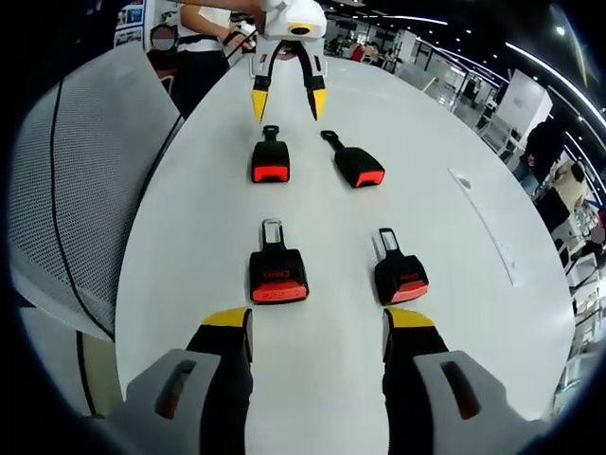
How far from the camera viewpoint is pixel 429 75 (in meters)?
0.920

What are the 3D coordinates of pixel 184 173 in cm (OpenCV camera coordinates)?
(-18.3, -7.7, 24.8)

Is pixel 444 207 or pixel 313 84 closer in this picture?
pixel 313 84

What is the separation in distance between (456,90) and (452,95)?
0.298m

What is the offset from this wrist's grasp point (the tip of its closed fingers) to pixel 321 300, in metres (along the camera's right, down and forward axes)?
(0.007, 0.007, 0.051)

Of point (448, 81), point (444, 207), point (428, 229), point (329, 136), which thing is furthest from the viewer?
point (448, 81)

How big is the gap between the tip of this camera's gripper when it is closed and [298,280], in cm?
4.1

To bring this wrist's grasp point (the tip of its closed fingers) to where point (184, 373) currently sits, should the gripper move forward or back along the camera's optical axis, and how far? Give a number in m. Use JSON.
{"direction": "back", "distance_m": 0.077}

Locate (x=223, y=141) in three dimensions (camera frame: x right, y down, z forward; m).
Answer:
(-0.146, -0.145, 0.301)

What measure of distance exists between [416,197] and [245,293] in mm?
271

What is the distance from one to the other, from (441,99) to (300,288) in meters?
5.622

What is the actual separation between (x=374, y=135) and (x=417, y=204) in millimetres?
194

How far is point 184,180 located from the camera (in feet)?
0.790

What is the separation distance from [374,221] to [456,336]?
0.180 m

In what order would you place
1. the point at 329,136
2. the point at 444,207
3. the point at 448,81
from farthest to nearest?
the point at 448,81
the point at 329,136
the point at 444,207

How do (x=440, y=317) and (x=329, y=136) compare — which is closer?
(x=440, y=317)

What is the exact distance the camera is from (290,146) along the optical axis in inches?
12.16

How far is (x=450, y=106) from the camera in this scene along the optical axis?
135.25 inches

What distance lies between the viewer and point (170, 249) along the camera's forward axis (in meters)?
0.181

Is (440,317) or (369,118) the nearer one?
(440,317)

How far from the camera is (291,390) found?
4.93 inches

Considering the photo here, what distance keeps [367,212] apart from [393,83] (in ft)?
3.508

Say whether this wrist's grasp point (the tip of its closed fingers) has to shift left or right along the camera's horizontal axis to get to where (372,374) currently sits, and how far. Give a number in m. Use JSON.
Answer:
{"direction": "right", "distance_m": 0.053}

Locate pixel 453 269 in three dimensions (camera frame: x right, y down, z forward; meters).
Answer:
(0.190, 0.057, 0.212)

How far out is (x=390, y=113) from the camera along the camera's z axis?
0.491 meters

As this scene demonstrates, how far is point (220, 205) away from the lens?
224 millimetres

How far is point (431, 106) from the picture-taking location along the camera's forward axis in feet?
2.363
